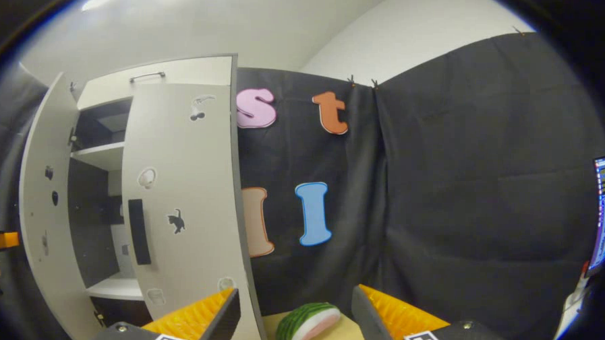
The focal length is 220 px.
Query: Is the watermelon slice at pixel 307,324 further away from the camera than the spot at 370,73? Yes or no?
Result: No.
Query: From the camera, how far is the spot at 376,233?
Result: Around 105 cm.
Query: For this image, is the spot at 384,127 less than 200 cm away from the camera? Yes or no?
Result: Yes.
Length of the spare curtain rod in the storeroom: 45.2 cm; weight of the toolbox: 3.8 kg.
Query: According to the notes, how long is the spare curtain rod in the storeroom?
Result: The spare curtain rod is 45.2 cm long.
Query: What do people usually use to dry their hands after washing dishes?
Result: A kitchen towel
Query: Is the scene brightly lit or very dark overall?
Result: Fairly brightly lit
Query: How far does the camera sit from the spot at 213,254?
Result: Around 43 cm.
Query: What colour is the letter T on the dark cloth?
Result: Orange
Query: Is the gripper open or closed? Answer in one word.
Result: Open
